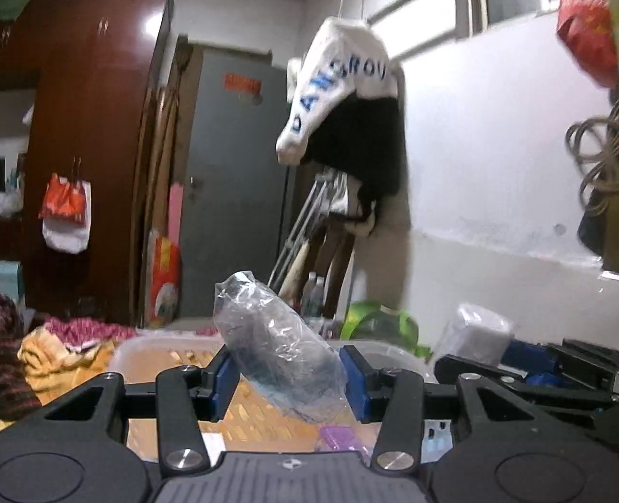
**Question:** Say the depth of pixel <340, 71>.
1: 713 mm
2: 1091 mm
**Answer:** 2

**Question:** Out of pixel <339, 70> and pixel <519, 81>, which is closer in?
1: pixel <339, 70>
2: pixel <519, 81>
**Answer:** 2

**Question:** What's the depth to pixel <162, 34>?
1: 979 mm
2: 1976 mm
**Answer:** 2

